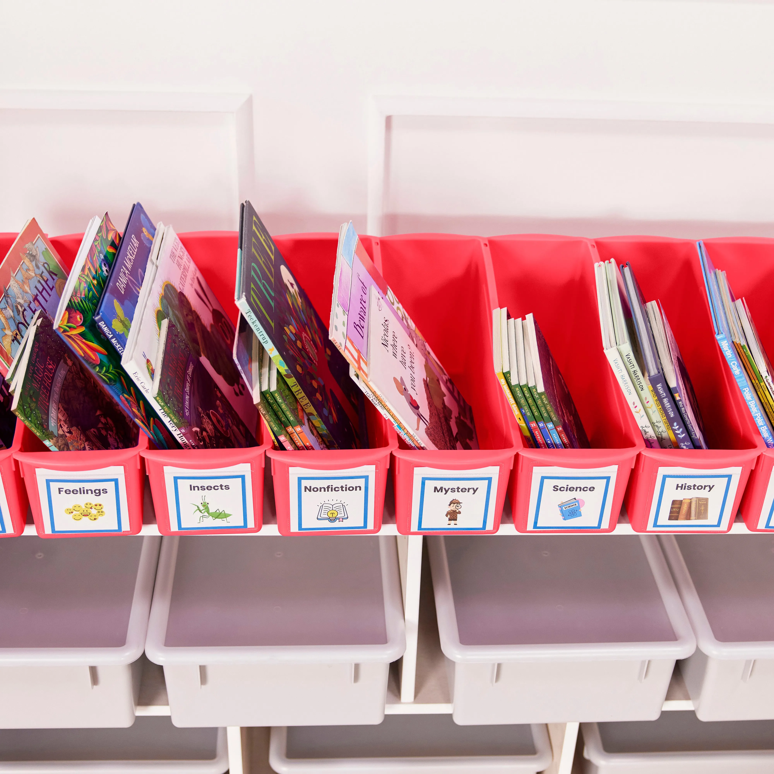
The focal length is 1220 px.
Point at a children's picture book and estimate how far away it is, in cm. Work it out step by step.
Position in the image: (295, 336)
Edges: (241, 206), (353, 447)
Span in the image = √((353 - 241)² + (447 - 206)²) = 266 px
Physical span ≈ 27.1 cm
Distance = focal length × physical span / span in the image = 1220 × 27.1 / 266 = 124.3 cm
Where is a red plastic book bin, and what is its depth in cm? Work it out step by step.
Position in the image: (337, 464)
Edges: (316, 234), (337, 533)
Span in the image = √((337 - 316)² + (533 - 234)²) = 300 px
Physical span ≈ 29.2 cm
Distance = focal length × physical span / span in the image = 1220 × 29.2 / 300 = 118.7 cm
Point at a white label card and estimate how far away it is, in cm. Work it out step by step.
Position in the image: (84, 501)
Edges: (40, 498), (128, 505)
Span in the image = √((128 - 40)² + (505 - 498)²) = 88 px
Physical span ≈ 8.4 cm
Distance = focal length × physical span / span in the image = 1220 × 8.4 / 88 = 116.5 cm
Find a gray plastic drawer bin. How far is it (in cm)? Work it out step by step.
Position in the image: (556, 628)
Edges: (437, 614), (695, 642)
Span in the image = √((695 - 437)² + (642 - 614)²) = 260 px
Physical span ≈ 29.2 cm
Distance = focal length × physical span / span in the image = 1220 × 29.2 / 260 = 137.0 cm
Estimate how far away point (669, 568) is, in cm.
142.8
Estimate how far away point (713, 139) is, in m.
1.396
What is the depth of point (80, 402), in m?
1.229
